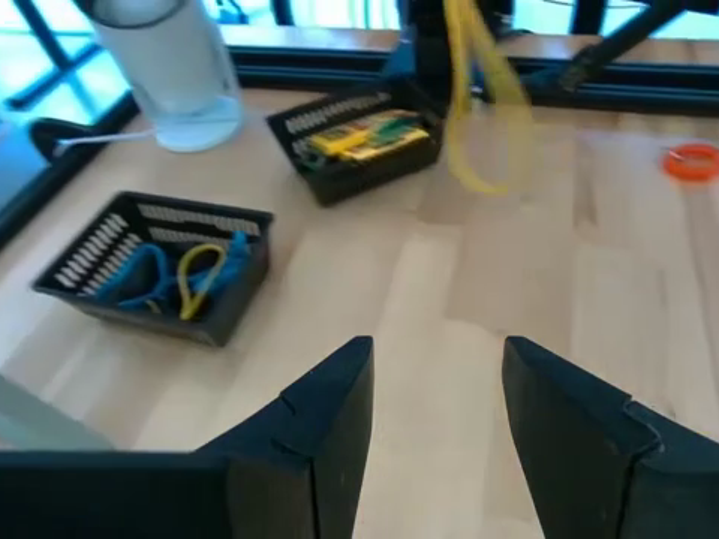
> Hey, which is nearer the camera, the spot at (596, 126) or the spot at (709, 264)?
Looks like the spot at (709, 264).
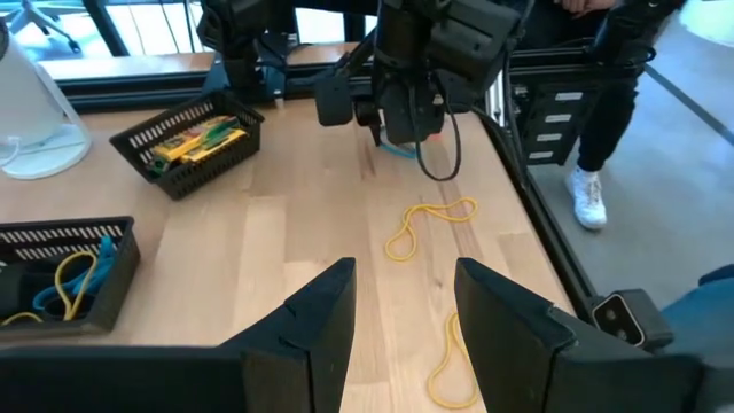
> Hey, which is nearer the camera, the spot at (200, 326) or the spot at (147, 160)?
Looks like the spot at (200, 326).
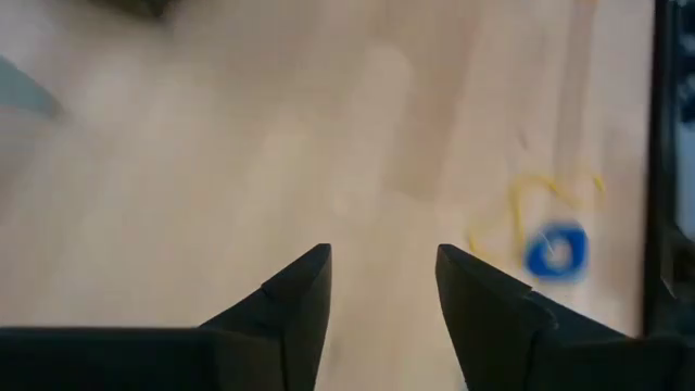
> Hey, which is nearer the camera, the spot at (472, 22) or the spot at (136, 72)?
Looks like the spot at (136, 72).
